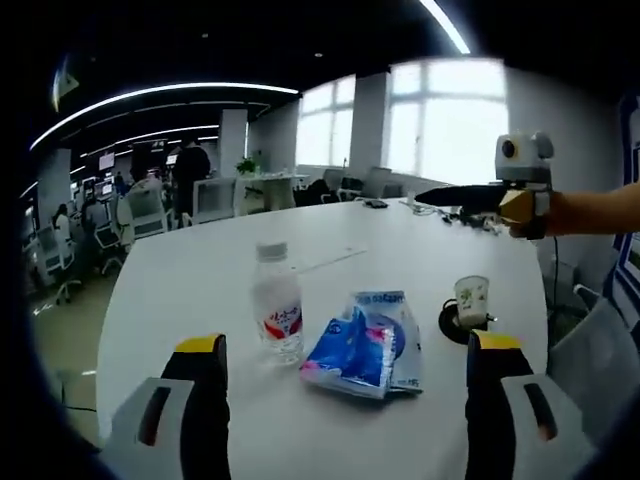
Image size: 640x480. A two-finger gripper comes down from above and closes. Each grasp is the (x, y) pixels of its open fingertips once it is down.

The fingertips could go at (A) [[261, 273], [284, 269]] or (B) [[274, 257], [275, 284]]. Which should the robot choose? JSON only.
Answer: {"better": "B", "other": "too_narrow"}

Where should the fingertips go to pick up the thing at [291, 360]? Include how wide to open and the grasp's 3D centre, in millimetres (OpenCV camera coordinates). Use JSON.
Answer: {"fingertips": [[241, 275], [303, 268]], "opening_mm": 65, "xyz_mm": [-69, 26, 206]}

